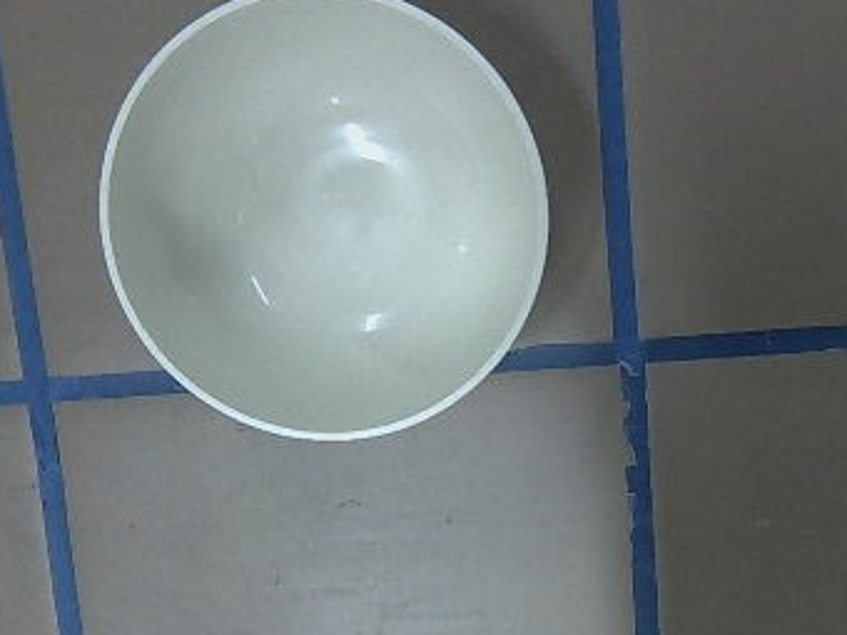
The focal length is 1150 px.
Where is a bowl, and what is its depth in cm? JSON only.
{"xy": [325, 205], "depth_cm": 45.5}
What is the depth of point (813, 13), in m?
0.439
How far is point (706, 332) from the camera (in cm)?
46.0
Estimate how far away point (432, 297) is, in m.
0.461
